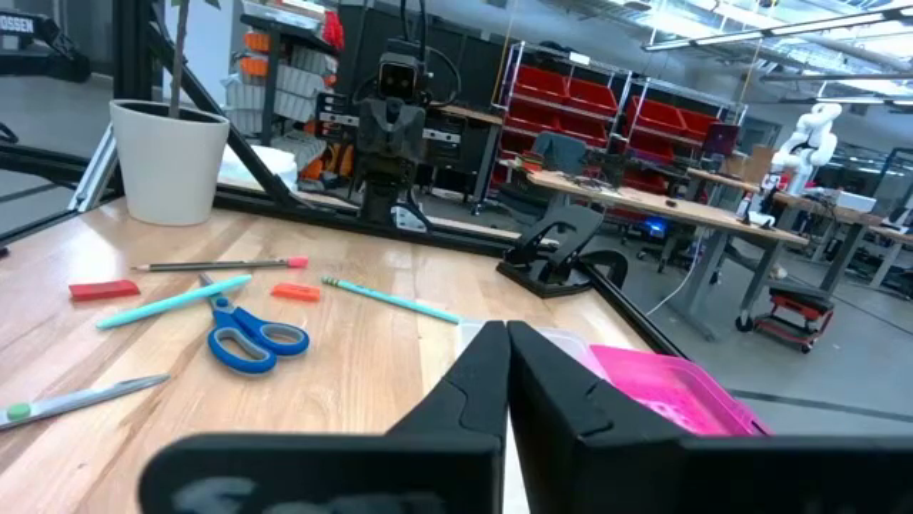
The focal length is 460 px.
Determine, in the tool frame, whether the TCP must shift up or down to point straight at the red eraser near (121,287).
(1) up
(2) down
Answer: 2
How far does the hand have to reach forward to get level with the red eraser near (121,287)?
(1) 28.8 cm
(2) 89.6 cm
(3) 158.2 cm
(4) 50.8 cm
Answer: 1
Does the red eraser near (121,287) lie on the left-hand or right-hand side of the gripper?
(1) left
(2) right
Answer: 1
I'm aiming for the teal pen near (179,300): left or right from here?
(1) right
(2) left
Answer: 2
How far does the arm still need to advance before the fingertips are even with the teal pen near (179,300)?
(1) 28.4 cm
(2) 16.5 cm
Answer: 1
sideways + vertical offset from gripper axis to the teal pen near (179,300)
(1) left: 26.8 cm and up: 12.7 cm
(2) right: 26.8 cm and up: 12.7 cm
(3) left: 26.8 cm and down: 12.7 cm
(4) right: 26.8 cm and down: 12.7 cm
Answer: 3
